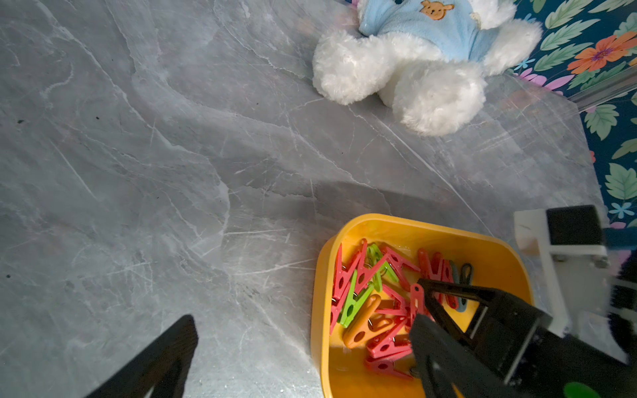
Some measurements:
Q: How far past the fingertips, in the pointing direction, is the red clothespin at column 396, row 261? I need it in inches. Round it.
A: 6
Q: Camera view: the red clothespin at column 396, row 261 left or right of the gripper?
A: right
